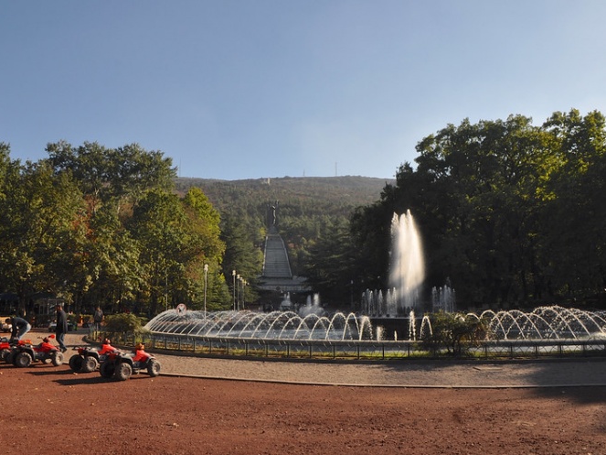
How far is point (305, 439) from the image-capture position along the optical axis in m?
8.50

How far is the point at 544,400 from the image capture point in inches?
464

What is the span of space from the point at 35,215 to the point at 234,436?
36363mm

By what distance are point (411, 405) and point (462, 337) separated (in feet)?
25.2

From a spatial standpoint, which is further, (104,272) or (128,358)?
(104,272)

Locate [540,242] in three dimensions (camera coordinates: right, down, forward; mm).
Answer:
(19576, 1207, 45161)

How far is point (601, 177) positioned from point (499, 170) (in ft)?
49.9

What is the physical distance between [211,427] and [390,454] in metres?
3.16

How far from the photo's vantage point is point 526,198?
45.6m

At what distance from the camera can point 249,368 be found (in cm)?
1654

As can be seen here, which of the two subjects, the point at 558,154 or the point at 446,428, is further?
the point at 558,154

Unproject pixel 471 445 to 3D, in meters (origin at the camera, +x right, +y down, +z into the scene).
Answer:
(2.55, 3.30, 8.27)

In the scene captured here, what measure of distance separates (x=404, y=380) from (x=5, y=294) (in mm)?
40490

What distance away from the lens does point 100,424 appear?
916 centimetres

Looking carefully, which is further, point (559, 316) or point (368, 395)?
point (559, 316)

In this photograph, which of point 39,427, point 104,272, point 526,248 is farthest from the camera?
point 526,248

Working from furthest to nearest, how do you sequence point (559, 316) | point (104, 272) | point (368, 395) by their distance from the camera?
point (104, 272) > point (559, 316) > point (368, 395)

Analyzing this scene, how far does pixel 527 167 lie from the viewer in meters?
51.2

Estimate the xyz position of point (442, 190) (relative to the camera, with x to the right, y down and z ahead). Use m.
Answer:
(13.60, -3.56, 53.06)

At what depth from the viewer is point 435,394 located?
1263cm

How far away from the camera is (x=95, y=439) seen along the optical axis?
8172 millimetres

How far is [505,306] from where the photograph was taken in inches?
1810

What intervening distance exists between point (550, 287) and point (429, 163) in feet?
53.4
